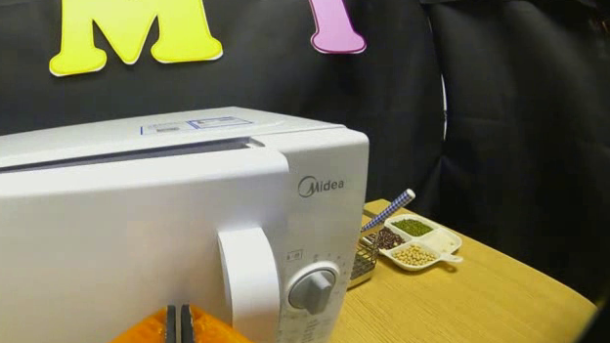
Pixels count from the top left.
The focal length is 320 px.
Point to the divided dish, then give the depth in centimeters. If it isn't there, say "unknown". x=414, y=241, 46.6 centimetres
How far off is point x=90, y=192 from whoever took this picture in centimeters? Approximately 10.0 centimetres
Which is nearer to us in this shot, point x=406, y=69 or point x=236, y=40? Point x=236, y=40
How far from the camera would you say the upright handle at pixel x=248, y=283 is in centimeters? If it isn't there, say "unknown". Approximately 12.2 centimetres
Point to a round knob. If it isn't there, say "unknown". x=312, y=290
